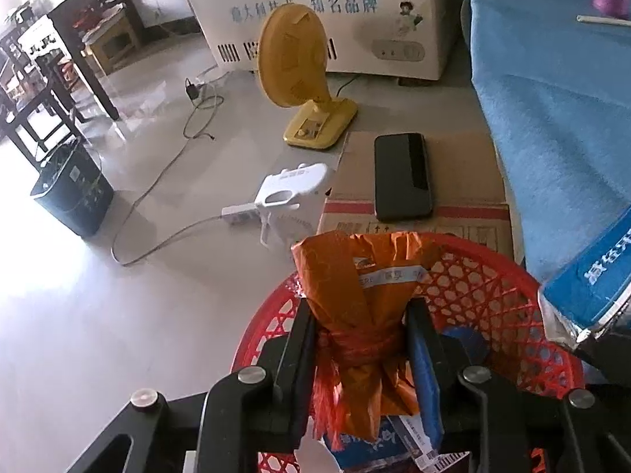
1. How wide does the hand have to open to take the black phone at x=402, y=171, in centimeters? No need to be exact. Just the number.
7
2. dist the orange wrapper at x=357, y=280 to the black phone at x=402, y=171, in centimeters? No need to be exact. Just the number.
37
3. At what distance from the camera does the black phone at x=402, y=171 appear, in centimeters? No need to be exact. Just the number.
46
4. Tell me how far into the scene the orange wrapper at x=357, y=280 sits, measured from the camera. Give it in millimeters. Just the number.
108
